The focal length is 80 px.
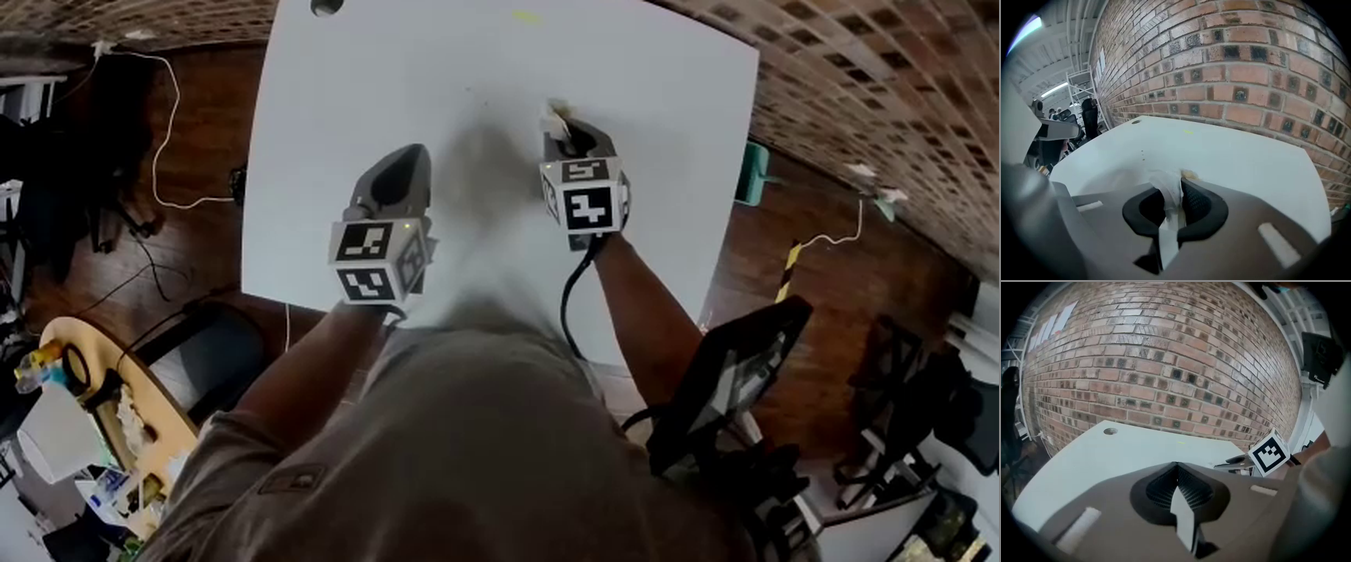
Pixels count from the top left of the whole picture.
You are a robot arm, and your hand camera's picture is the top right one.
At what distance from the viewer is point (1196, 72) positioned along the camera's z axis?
0.226 m

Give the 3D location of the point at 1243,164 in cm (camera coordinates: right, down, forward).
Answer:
(12.8, 5.1, 12.9)

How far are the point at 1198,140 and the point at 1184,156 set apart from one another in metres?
0.065

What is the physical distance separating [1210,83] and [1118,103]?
0.912 meters

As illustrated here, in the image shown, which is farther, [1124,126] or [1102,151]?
[1124,126]

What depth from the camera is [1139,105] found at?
19.87 inches

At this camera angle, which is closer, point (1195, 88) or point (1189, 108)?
point (1195, 88)

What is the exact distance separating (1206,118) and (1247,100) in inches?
5.90

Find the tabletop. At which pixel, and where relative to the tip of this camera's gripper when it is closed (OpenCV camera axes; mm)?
(1235, 153), offset (135, -19, 49)

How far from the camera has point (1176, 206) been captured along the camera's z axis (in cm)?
9.6

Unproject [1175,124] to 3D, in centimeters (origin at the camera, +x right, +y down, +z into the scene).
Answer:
(-0.6, -5.4, 31.9)

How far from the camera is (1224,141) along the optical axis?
0.643 ft

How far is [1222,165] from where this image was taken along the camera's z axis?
0.137 metres

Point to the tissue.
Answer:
(1167, 189)

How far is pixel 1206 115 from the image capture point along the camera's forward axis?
0.287 m

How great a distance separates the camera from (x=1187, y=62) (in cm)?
22.2

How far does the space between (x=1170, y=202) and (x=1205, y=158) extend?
4.05 inches

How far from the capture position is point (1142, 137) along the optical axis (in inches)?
10.25

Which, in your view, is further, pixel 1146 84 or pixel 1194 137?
pixel 1146 84
